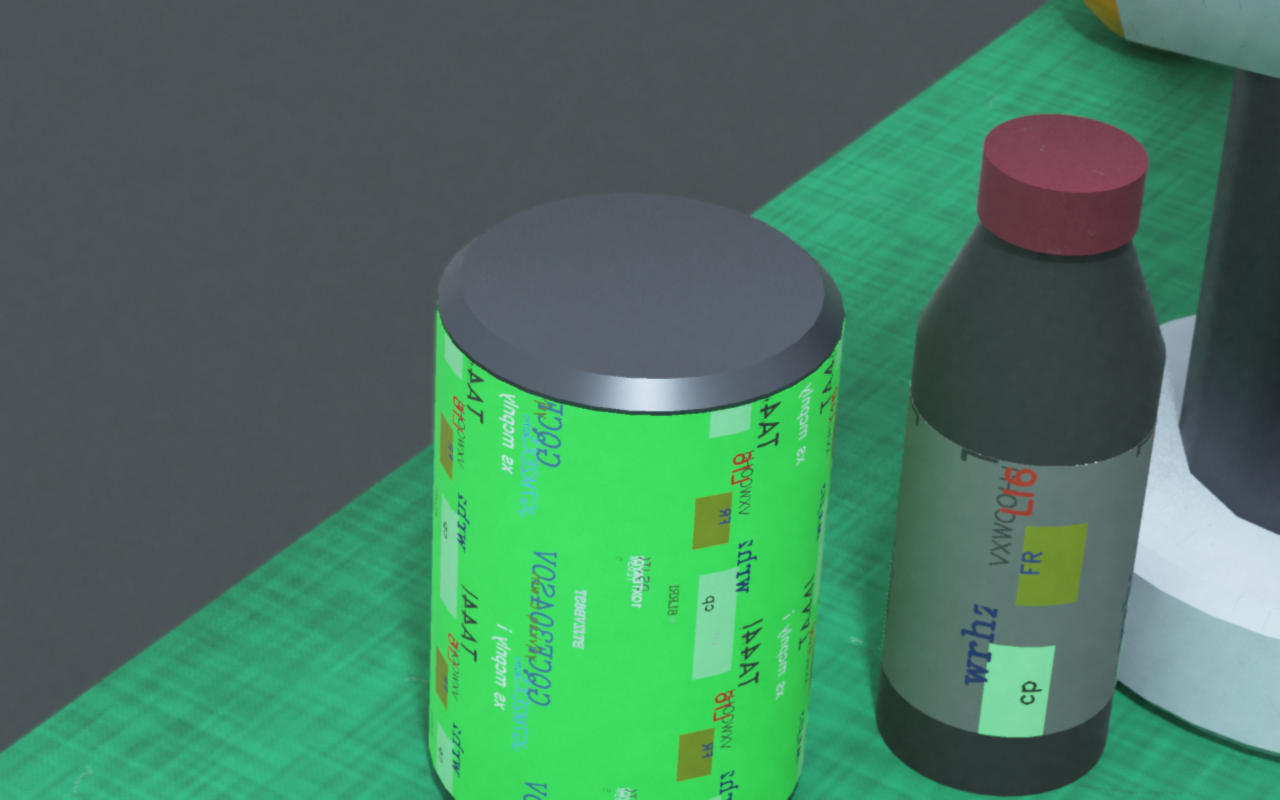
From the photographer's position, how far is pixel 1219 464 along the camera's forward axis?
0.692 m

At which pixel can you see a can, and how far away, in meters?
[629,503], 0.592 meters

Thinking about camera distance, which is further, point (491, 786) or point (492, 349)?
point (491, 786)

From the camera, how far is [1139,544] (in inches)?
26.80

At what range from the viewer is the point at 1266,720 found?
673mm

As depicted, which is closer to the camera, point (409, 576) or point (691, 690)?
point (691, 690)

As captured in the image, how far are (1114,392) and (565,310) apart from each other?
103 mm

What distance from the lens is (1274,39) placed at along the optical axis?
2.064 ft

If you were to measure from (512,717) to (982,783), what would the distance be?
0.100 meters

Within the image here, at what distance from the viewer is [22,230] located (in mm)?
2460

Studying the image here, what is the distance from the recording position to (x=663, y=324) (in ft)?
1.963

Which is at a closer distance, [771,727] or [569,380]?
[569,380]

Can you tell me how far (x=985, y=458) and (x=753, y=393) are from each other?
6.0cm

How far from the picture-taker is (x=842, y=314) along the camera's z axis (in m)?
0.611

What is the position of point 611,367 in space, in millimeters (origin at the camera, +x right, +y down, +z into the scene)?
(-5, -6, 585)

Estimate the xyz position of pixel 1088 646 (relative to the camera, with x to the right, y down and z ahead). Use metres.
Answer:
(0.086, 0.048, 0.651)

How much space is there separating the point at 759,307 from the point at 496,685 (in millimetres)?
86

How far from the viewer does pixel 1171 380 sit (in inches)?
28.88
